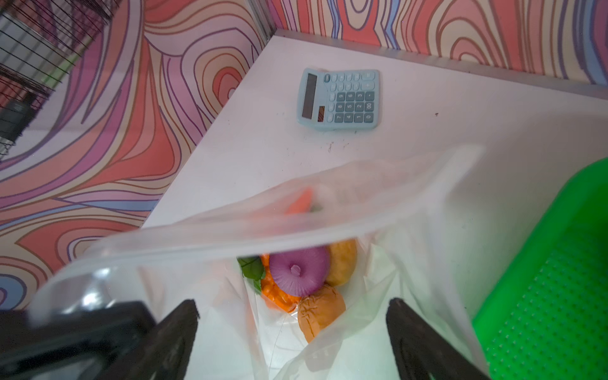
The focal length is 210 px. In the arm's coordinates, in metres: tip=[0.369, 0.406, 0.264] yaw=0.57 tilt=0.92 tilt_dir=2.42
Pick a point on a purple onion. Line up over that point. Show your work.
Purple onion: pixel (300, 267)
Where the gripper would land: (347, 293)
Gap right in the image ≈ -0.040 m
Gap up in the image ≈ 0.028 m
Image right, in the arm's axes = (cos(yaw), sin(yaw)) = (cos(0.57), sin(0.57)) = (0.842, 0.540)
Image up, in the arm's axes = (-sin(yaw), cos(yaw)) = (-0.540, 0.842)
Move = gap right × image right + gap up × image up = -0.040 × (0.842, 0.540) + 0.028 × (-0.540, 0.842) = (-0.049, 0.002) m
New position = tip + move = (0.369, 0.406) + (-0.049, 0.002) = (0.320, 0.408) m
Distance to move = √((-0.049)² + 0.002²) = 0.049 m
Lined up before moving (within 0.02 m)? 0.049 ≥ 0.02, so no
